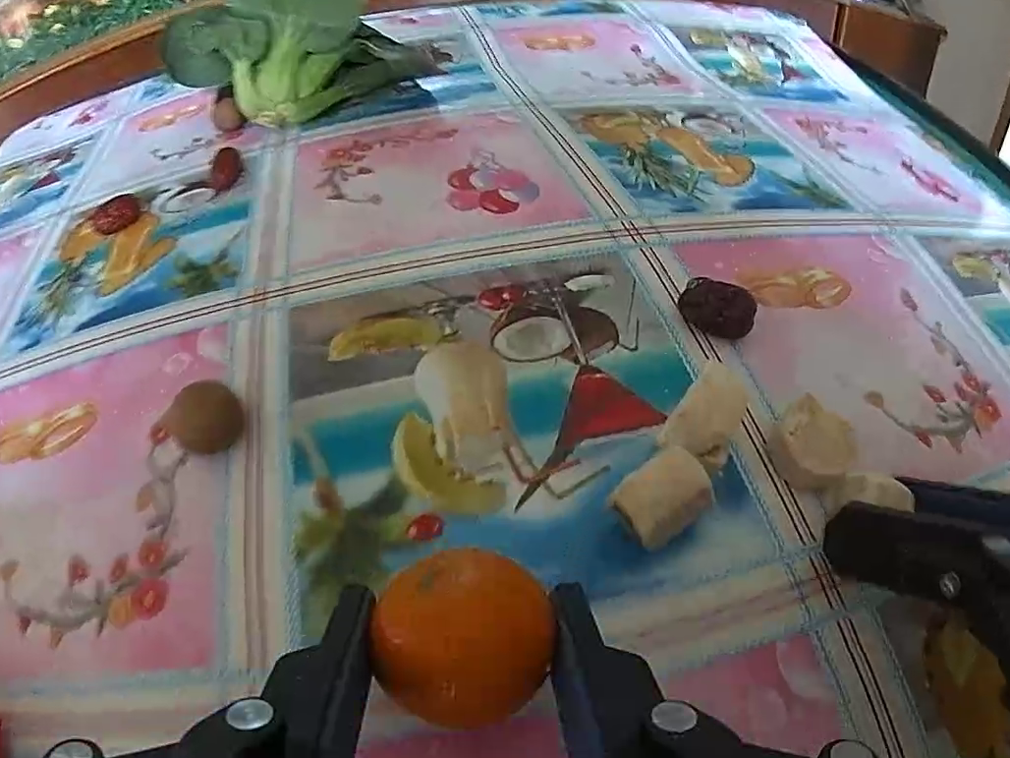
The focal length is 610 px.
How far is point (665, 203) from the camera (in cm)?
23.3
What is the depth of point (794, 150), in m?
0.27
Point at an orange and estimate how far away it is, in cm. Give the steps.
Position in the image: (461, 626)
Opposite edges: (370, 638), (554, 638)
Span in the image = 554 - 370 = 184 px
True span: about 3.2 cm
Distance from the camera = focal length * true span / span in the image = 610 * 3.2 / 184 = 10.6 cm
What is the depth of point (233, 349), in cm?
19.6
